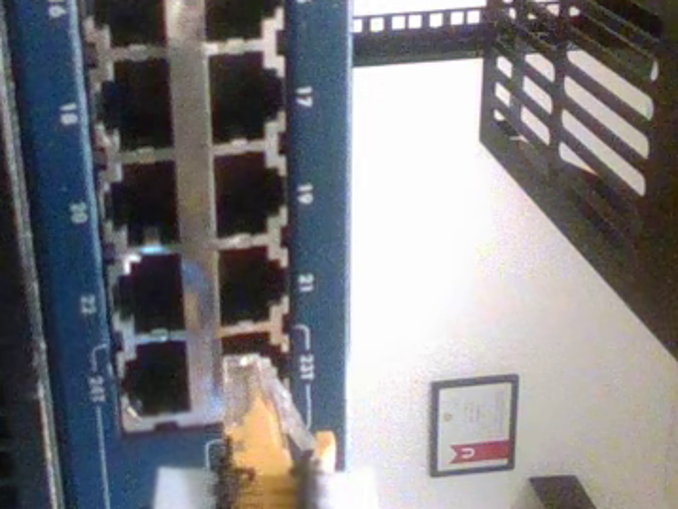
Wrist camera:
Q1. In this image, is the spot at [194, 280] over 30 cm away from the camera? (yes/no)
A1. no

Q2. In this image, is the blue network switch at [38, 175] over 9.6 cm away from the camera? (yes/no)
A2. yes

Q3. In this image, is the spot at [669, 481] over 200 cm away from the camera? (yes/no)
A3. yes

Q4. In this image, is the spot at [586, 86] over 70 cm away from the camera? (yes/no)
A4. no

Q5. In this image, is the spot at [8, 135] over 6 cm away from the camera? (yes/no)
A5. yes

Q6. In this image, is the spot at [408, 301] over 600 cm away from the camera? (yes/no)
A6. no

